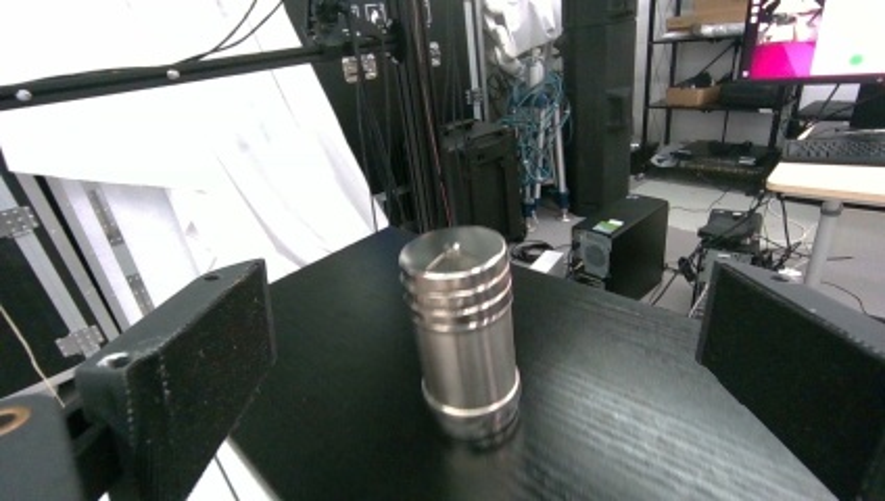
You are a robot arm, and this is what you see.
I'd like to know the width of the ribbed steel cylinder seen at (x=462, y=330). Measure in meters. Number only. 0.036
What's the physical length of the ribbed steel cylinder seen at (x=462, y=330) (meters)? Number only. 0.089
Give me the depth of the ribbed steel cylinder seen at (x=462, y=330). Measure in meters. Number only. 0.163
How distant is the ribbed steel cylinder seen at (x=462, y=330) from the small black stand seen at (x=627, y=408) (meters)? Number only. 0.087
